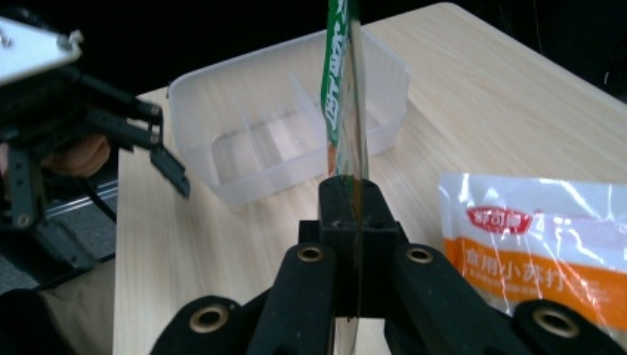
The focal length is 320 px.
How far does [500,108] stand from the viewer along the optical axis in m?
0.399

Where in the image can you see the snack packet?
(340, 89)

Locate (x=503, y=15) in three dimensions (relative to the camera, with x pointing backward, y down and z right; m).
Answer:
(-1.258, -0.645, 0.755)

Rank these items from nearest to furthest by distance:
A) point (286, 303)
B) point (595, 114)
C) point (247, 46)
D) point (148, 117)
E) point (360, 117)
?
point (286, 303) < point (360, 117) < point (148, 117) < point (595, 114) < point (247, 46)

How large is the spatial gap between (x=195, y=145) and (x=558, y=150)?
0.402m

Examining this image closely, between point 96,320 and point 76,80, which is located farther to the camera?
point 96,320

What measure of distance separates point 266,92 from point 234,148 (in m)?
0.083

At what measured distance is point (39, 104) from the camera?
198 millimetres

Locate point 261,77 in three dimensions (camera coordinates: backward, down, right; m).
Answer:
(-0.394, -0.124, -0.063)

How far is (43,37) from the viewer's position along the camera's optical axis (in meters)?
0.167

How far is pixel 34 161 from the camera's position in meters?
0.202

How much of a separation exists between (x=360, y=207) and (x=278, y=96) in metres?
0.363

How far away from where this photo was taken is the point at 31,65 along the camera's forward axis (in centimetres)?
16.6

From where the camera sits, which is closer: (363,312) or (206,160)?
(363,312)

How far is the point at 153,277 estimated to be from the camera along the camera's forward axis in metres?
0.314

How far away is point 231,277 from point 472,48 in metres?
0.473

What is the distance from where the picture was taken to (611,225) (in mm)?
221

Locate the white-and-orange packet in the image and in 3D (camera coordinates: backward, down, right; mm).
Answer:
(540, 237), at (-239, 44, 171)

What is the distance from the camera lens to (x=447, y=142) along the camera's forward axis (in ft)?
1.228
